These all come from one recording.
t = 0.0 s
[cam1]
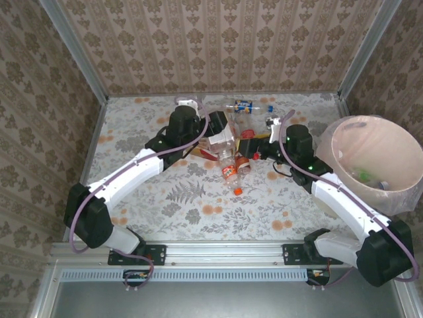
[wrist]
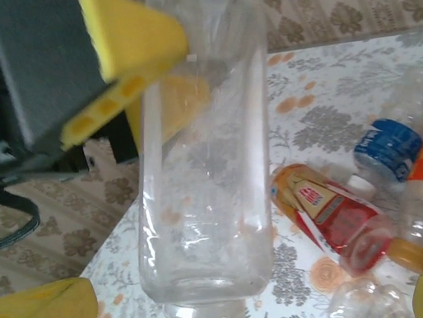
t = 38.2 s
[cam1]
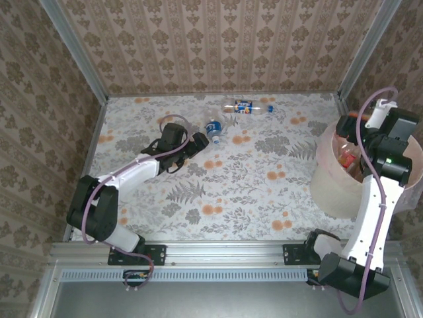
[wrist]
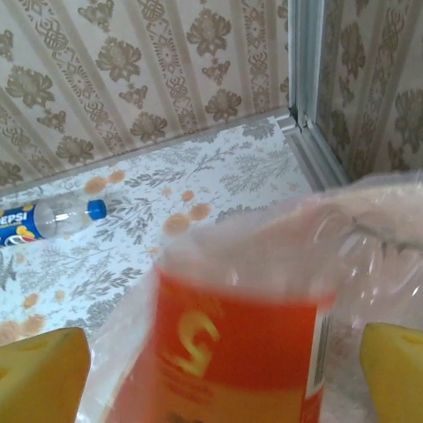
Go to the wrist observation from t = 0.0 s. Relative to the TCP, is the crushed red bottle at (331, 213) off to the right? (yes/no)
yes

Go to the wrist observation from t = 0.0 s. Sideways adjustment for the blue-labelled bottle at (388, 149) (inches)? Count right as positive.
5.6

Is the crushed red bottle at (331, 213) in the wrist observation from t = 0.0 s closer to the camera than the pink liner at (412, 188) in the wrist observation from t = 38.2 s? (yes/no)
no

